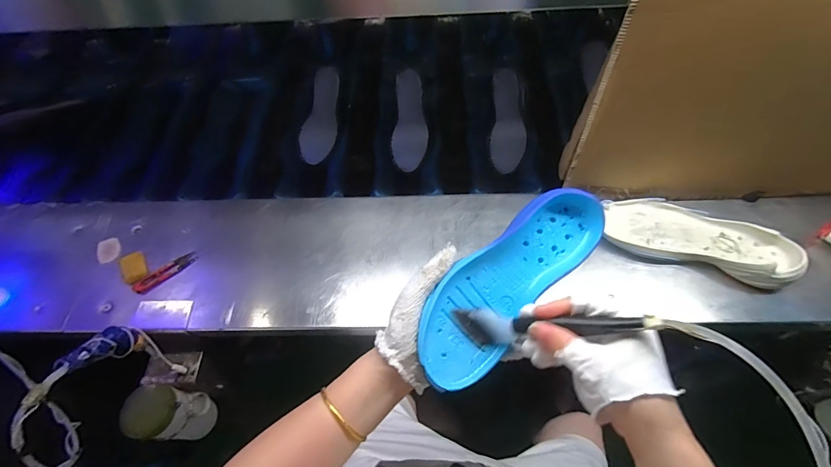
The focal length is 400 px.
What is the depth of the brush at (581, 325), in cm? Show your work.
Edge pixels: (459, 326), (659, 326)
Physical size parallel to the image plane ≈ 16.7 cm
Size in pixels = 659 - 459 = 200 px
Distance = focal length · physical size / size in pixels = 400 · 16.7 / 200 = 33.4 cm
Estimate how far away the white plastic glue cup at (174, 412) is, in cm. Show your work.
Edge pixels: (119, 412), (218, 412)
Physical size parallel to the image plane ≈ 15.7 cm
Size in pixels = 218 - 119 = 99 px
Distance = focal length · physical size / size in pixels = 400 · 15.7 / 99 = 63.4 cm
